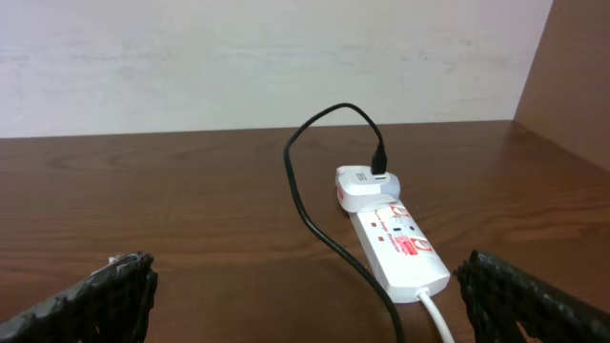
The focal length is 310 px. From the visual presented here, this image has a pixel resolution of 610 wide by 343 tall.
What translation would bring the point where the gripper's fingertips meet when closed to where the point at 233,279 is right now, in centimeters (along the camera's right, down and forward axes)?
(-6.6, 7.0, 20.0)

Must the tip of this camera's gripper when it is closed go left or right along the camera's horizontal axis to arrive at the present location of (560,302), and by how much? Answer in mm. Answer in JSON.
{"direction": "right", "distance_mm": 52}

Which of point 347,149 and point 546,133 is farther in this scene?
point 546,133

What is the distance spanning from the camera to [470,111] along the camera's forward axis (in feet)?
2.171

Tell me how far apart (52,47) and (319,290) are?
0.564m

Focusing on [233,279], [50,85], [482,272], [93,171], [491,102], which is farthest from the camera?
[491,102]

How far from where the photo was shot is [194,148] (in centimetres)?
53.8

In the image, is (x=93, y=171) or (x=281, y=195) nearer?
(x=281, y=195)

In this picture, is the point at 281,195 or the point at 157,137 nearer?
the point at 281,195

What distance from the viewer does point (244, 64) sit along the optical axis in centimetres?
55.2

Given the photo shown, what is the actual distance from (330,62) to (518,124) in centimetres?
42.5

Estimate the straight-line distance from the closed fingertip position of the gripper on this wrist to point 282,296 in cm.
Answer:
20.2

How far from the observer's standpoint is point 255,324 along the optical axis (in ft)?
0.838

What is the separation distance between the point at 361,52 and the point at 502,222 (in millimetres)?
367

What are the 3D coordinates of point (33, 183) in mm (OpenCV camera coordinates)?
(-387, 19, 442)

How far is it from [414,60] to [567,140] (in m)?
0.312

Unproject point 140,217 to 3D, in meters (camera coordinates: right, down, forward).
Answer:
(-0.197, 0.058, 0.375)

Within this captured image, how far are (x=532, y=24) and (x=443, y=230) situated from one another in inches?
19.37

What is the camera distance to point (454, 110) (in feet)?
2.147

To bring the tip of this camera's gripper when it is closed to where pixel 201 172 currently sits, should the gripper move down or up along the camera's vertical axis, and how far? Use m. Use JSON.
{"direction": "up", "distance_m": 0.030}

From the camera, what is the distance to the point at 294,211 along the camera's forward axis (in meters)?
0.386

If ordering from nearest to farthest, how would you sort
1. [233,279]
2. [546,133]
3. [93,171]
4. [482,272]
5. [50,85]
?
[482,272] < [233,279] < [93,171] < [50,85] < [546,133]

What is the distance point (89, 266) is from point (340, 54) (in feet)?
1.616

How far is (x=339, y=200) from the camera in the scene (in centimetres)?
36.8

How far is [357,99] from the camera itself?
0.615m

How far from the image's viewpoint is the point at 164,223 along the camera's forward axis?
36.6 cm

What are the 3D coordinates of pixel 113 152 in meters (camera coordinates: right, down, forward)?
(-0.321, -0.029, 0.524)
